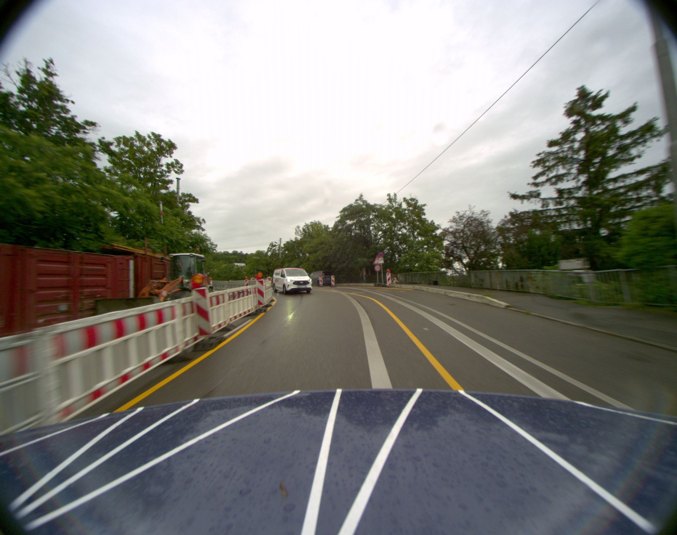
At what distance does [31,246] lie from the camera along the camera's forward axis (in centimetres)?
893

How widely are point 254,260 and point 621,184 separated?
45239 mm

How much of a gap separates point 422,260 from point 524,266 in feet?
31.5

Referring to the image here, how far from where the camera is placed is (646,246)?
5817mm

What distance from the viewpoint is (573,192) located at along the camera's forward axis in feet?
52.1

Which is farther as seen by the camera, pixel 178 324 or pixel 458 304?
pixel 458 304

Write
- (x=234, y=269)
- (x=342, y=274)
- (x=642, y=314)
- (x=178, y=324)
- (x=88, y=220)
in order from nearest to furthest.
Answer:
(x=178, y=324) → (x=642, y=314) → (x=88, y=220) → (x=342, y=274) → (x=234, y=269)

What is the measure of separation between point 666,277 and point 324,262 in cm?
3069

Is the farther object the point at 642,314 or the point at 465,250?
the point at 465,250

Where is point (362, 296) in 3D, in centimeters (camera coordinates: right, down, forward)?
(132, 157, 1408)

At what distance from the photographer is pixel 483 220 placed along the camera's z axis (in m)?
14.2

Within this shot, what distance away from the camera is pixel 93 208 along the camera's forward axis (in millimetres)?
8986

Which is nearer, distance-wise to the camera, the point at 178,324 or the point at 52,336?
the point at 178,324

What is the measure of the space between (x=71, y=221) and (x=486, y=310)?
15.8m

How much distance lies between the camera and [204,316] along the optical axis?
194 inches

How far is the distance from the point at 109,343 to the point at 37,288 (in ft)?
20.8

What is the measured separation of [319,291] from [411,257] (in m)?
10.1

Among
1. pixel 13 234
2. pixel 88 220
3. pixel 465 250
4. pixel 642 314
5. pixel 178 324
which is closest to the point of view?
pixel 178 324

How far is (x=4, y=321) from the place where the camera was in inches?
230

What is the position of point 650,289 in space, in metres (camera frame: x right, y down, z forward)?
(7.70, 0.47, 5.89)

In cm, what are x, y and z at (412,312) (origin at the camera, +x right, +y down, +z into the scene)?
(261, 150, 854)

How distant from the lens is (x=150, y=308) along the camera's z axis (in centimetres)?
816

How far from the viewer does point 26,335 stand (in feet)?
20.3
